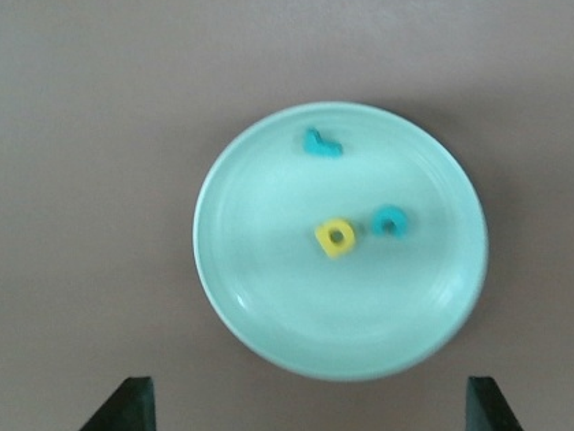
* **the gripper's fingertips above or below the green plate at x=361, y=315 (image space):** below
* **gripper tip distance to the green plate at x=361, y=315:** 224 millimetres
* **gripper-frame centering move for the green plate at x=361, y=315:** 21 millimetres to the right; 50 millimetres down
